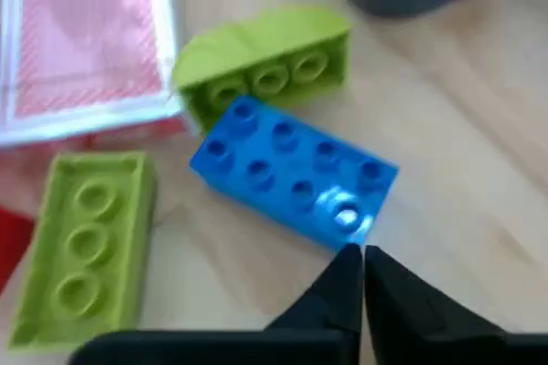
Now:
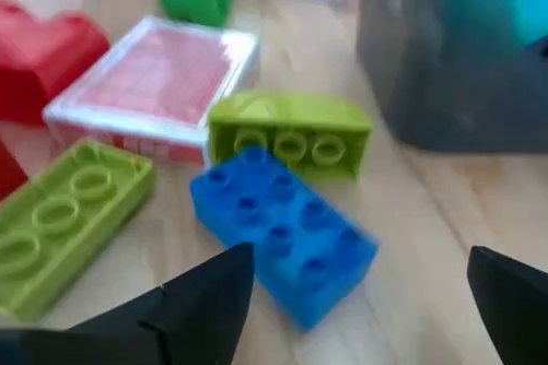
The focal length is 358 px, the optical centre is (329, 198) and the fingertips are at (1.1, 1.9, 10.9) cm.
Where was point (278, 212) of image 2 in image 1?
[291, 166]
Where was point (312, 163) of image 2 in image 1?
[295, 85]
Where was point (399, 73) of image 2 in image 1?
out of view
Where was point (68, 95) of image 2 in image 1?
[1, 110]
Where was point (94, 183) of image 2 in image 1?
[97, 195]
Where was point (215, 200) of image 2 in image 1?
[226, 175]
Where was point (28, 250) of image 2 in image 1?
[86, 286]
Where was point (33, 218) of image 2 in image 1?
[67, 254]
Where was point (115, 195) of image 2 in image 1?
[127, 201]
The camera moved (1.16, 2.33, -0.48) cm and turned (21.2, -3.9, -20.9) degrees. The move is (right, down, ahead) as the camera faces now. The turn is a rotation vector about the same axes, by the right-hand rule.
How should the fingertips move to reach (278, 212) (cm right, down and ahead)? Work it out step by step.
Same point in image 1: (291, 166)
Lens distortion: small
Without the rotation = (291, 166) rotated by (-21.2, 3.9, 20.9) degrees = (304, 291)
Parallax in y = 291 - 212 = 79 px
Pixels from centre = 291 - 198 = 93 px
Depth = (focal length * move down - pixels from centre * move ahead) / parallax = (358 * 2.33 - 93 * (-0.48)) / 79 = (834.14 - (-44.64)) / 79 = 878.78 / 79 = 11.1 cm
Right of the camera = (x - centre x) * depth / focal length = (278 - 329) * 11.1 / 358 = -1.6 cm
Down from the camera = (y - centre y) * depth / focal length = (212 - 198) * 11.1 / 358 = 0.4 cm
Offset = (right, down, depth) - fingertips = (-1.6, 0.4, 11.1) - (1.1, 1.9, 10.9) = (-2.7, -1.5, 0.2) cm
Between the fingers? maybe
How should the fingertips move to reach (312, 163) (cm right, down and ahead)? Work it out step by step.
Same point in image 1: (295, 85)
Lens distortion: small
Without the rotation = (295, 85) rotated by (-21.2, 3.9, 20.9) degrees = (337, 218)
Parallax in y = 218 - 163 = 55 px
Pixels from centre = 218 - 198 = 20 px
Depth = (focal length * move down - pixels from centre * move ahead) / parallax = (358 * 2.33 - 20 * (-0.48)) / 55 = (834.14 - (-9.6)) / 55 = 843.74 / 55 = 15.3 cm
Right of the camera = (x - centre x) * depth / focal length = (312 - 329) * 15.3 / 358 = -0.7 cm
Down from the camera = (y - centre y) * depth / focal length = (163 - 198) * 15.3 / 358 = -1.5 cm
Offset = (right, down, depth) - fingertips = (-0.7, -1.5, 15.3) - (1.1, 1.9, 10.9) = (-1.8, -3.4, 4.4) cm
Between the fingers? no
